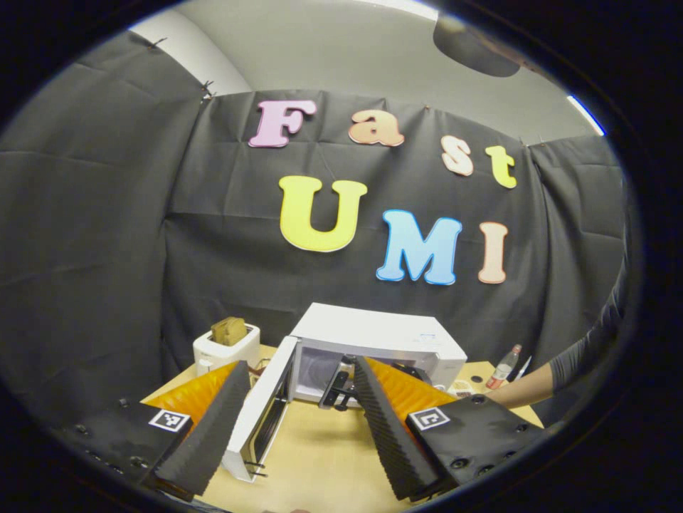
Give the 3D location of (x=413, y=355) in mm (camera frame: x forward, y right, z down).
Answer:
(457, 174, 251)

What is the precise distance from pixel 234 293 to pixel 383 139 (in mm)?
1021

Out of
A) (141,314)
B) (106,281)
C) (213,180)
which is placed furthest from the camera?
(213,180)

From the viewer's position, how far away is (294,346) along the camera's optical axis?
17.52 inches

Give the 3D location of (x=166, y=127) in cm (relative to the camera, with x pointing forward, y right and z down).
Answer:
(60.5, -70.9, -65.4)

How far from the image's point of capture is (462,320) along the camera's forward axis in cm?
90.4

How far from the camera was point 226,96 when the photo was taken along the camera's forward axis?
32.46 inches

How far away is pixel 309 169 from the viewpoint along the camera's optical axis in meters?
0.880

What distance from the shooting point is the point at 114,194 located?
1.499 feet

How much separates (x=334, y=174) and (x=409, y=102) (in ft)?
2.223

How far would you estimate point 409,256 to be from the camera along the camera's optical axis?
35.37 inches

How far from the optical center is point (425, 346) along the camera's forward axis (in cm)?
47.7

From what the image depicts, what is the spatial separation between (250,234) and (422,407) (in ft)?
2.855

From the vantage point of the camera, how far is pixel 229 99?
0.825m

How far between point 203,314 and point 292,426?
2.191 feet

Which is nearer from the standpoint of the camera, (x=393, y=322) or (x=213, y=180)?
(x=393, y=322)

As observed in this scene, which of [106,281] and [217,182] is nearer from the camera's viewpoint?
[106,281]

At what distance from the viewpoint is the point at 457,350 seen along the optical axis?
45.6 cm

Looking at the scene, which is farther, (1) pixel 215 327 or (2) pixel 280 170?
(2) pixel 280 170

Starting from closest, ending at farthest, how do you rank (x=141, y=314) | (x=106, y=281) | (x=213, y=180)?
(x=106, y=281)
(x=141, y=314)
(x=213, y=180)

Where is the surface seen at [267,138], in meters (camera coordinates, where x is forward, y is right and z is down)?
(0.867, -0.312, -0.615)

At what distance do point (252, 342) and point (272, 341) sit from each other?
0.886 ft

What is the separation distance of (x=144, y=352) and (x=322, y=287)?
33.58 inches
